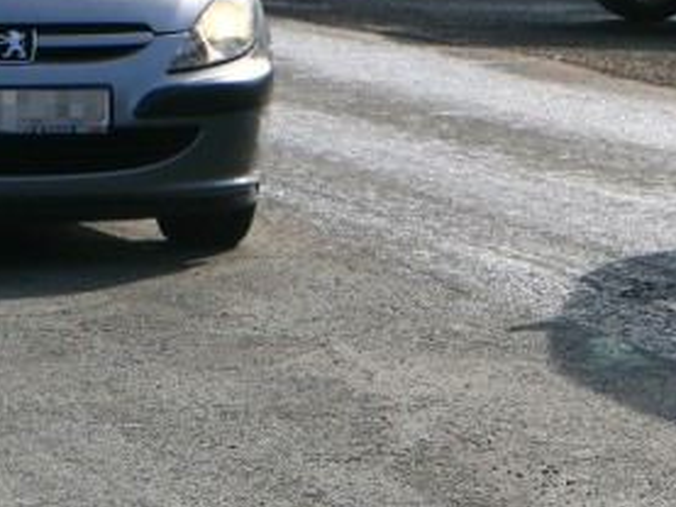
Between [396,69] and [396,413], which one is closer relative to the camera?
[396,413]

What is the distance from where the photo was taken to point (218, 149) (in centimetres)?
1001

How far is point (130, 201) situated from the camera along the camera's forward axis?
9.89 metres

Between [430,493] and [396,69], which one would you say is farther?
[396,69]

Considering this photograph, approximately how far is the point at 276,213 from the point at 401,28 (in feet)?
27.7

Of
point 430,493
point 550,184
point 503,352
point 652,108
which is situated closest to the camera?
point 430,493

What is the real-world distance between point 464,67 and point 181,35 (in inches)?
281

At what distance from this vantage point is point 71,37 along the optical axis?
385 inches

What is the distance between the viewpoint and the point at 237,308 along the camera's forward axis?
9.17 meters

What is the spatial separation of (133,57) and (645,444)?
305 centimetres

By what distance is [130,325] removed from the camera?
8.88 metres

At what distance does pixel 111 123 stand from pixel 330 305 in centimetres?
102

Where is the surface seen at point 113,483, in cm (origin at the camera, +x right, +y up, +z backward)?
(-46, -47, -685)

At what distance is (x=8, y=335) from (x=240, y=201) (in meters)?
1.59

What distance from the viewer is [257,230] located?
35.4 feet

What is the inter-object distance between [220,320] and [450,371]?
1.02m

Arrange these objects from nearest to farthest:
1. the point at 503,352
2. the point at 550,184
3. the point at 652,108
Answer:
the point at 503,352 < the point at 550,184 < the point at 652,108

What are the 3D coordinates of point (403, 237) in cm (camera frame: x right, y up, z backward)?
(21, 5, -1053)

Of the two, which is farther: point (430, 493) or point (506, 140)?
point (506, 140)

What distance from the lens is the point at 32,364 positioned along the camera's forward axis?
8.26 meters

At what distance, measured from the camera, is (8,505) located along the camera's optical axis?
6651 millimetres

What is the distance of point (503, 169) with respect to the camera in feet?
41.0

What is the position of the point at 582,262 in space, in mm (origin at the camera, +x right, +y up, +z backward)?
(725, -25, -10032)
